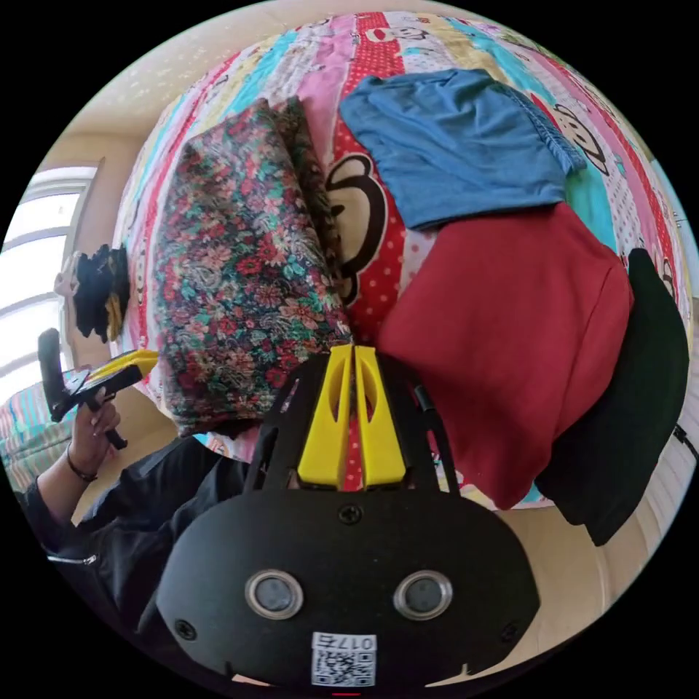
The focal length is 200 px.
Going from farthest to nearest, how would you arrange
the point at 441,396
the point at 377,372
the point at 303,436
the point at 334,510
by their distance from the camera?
the point at 441,396 → the point at 377,372 → the point at 303,436 → the point at 334,510

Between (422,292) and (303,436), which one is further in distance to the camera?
(422,292)

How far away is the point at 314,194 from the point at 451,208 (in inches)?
5.28

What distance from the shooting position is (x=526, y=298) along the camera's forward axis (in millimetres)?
116

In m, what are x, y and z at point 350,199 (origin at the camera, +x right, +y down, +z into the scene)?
(0.002, -0.161, 0.172)

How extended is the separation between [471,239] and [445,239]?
22mm

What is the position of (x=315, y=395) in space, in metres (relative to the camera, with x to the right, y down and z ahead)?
(-0.014, 0.016, 0.086)

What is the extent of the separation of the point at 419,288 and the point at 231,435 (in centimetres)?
30.5

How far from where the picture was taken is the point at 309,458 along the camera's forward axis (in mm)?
63

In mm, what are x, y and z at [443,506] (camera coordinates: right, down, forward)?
(27, 41, 44)

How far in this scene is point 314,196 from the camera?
170 mm

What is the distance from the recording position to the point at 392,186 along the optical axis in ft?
0.479

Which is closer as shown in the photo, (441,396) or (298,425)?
(298,425)

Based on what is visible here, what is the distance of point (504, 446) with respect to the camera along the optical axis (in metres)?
0.125

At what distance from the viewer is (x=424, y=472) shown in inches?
2.32

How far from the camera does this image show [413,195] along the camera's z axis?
13.8 cm

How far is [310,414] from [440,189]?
19.6 cm

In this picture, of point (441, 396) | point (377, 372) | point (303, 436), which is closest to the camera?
point (303, 436)

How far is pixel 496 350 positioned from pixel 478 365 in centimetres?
1.9

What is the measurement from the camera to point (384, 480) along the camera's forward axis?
59 millimetres

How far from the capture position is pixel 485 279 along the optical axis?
0.413 feet

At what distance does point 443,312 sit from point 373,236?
0.101m
